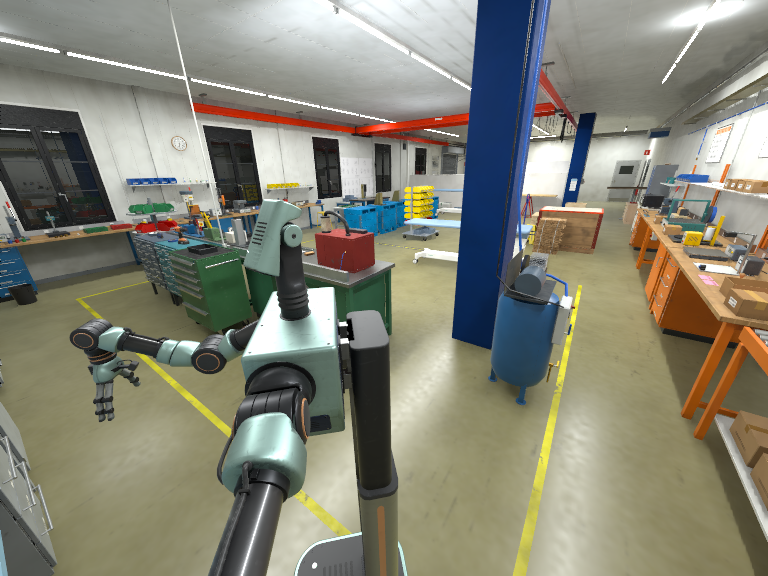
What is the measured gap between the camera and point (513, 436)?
207.3cm

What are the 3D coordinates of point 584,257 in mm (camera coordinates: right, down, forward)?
(4259, -648, 6169)

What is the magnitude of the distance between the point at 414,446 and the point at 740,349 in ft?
6.87

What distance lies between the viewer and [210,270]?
310.7cm

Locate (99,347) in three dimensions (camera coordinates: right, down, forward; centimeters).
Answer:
(-80.0, 16.7, 81.6)

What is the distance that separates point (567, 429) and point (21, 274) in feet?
24.82

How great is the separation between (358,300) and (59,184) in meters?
6.37

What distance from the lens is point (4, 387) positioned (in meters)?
2.67

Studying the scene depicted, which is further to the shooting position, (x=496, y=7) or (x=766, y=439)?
(x=496, y=7)

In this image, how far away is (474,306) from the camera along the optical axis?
301.2 cm

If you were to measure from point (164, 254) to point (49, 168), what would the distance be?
3658mm

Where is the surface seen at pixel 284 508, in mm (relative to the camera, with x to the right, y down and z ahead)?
(-567, 1258, 1656)

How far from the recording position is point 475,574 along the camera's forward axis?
1370 mm

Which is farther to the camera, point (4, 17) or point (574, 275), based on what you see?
point (574, 275)

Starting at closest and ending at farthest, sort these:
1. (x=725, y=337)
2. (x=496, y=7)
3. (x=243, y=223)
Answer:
(x=725, y=337), (x=496, y=7), (x=243, y=223)

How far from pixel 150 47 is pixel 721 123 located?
9.52 m

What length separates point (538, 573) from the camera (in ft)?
4.49

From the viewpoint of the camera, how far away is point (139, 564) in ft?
4.69

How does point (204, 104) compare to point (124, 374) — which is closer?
point (124, 374)

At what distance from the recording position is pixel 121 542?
59.75 inches

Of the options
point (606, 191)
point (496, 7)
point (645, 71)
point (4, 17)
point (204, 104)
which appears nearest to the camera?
point (496, 7)

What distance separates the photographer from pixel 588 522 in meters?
1.56

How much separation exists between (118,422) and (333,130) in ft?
31.73
